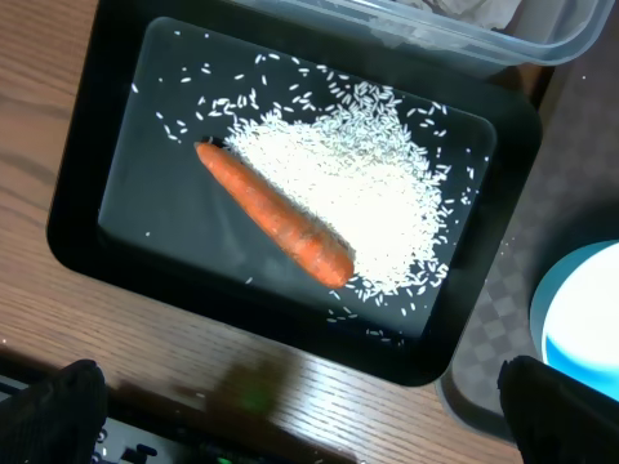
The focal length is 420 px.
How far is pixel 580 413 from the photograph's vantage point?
70mm

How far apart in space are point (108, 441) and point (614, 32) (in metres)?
0.434

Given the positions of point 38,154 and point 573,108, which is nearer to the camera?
point 573,108

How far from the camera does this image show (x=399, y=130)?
27.7cm

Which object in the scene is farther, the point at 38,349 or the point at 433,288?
the point at 38,349

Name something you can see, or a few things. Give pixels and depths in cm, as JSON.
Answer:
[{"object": "black tray", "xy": [90, 193], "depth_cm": 28.8}, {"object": "carrot", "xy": [270, 231], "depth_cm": 27.2}]

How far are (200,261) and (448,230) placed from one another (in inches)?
6.84

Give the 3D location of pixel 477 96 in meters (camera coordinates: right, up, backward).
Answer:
(0.103, 0.084, -0.259)

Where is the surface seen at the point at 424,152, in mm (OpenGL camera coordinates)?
(76, 52, -278)

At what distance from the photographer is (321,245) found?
267 mm

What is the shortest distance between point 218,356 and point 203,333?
0.021 m

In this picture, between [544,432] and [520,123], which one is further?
[520,123]

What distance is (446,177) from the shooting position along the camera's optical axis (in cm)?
27.9

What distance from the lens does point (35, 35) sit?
28.6cm

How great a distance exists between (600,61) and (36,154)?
0.385 metres

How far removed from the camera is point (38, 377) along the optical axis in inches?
12.51

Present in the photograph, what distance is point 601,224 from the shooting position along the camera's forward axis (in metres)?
0.276

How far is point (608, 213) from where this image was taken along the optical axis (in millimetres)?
275
